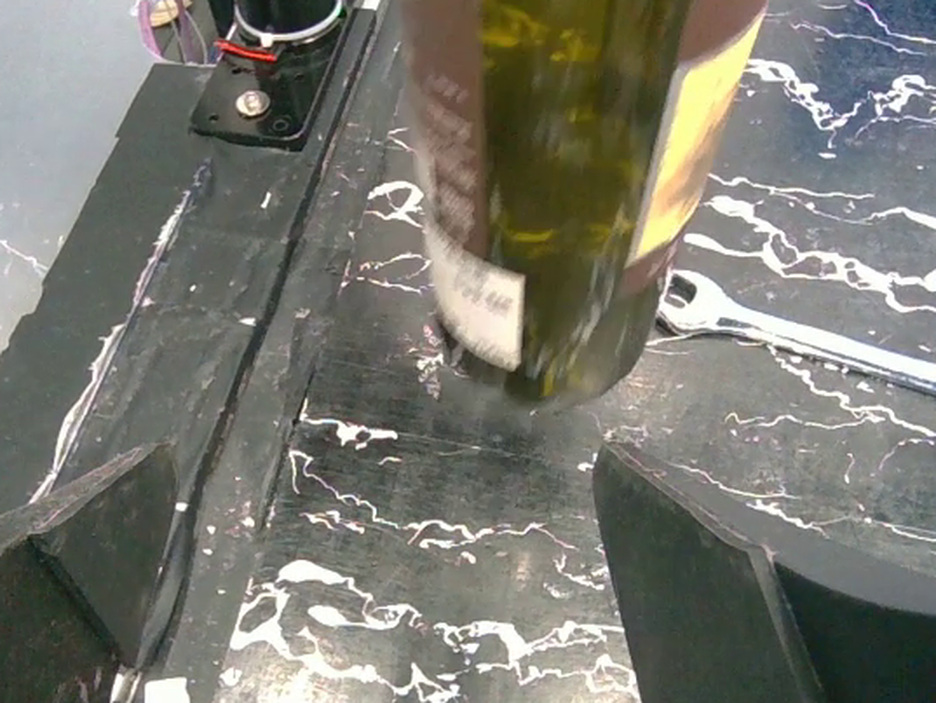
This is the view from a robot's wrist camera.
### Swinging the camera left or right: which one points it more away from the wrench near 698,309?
Left

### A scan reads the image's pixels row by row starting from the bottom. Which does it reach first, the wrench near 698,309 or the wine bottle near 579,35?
The wrench

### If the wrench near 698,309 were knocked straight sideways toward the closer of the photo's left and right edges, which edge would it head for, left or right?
Right

